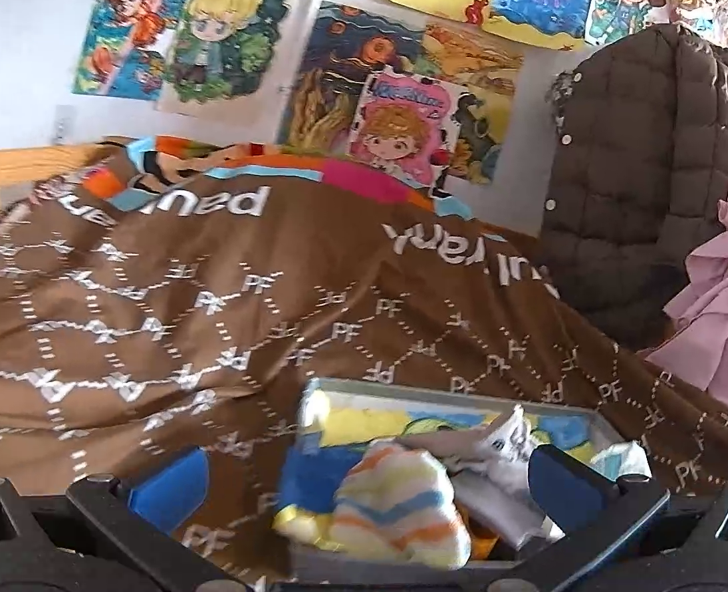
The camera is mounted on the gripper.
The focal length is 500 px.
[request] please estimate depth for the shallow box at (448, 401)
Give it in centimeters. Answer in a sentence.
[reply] The shallow box at (448, 401) lies at roughly 55.1 centimeters from the camera.
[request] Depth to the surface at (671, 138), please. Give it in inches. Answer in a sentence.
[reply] From the lens, the surface at (671, 138) is about 29.3 inches away.
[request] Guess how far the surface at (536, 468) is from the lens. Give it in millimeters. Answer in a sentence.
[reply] Seen from the camera, the surface at (536, 468) lies at a depth of 128 millimeters.
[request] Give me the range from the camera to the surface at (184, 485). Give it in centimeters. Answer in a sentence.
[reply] The surface at (184, 485) has a depth from the camera of 11.7 centimeters.
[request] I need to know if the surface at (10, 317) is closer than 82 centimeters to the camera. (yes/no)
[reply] yes
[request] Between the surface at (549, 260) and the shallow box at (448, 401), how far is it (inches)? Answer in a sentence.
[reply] The vector from the shallow box at (448, 401) to the surface at (549, 260) has a length of 19.1 inches.
